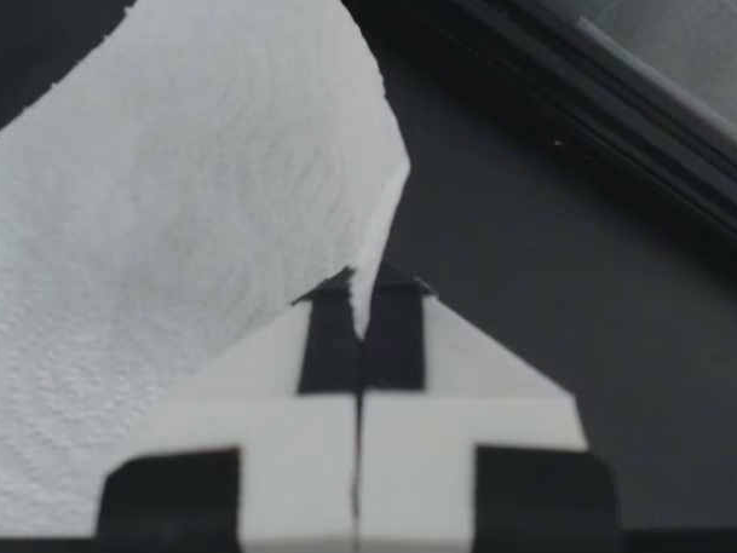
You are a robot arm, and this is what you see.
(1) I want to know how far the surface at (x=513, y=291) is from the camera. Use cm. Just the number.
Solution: 24.6
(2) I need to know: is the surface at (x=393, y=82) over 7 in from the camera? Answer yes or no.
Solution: yes
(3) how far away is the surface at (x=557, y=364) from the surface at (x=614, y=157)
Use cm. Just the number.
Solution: 8.0
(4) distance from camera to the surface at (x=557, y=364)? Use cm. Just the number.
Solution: 24.3
